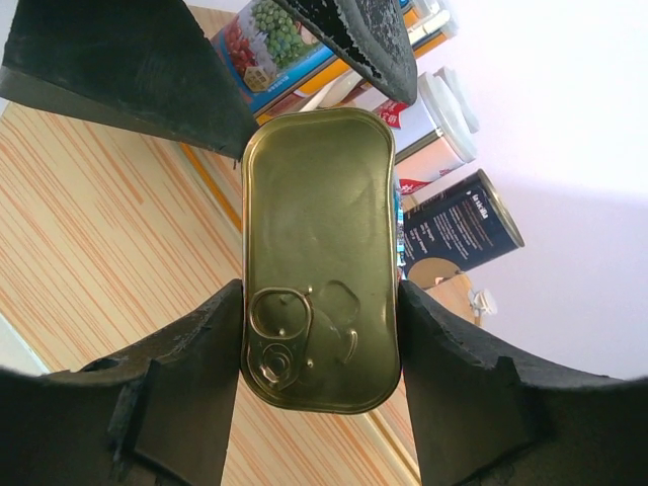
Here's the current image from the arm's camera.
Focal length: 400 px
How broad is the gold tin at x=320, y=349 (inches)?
Best guess: 2.0 inches.
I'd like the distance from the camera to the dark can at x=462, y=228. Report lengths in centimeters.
The camera is 31.3 centimeters from the dark can at x=462, y=228.
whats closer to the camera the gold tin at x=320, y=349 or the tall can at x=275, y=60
I'd say the gold tin.
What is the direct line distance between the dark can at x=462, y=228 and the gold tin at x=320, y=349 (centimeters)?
~22.3 centimeters
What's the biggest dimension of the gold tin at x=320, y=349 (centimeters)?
It's 10.0 centimeters long.
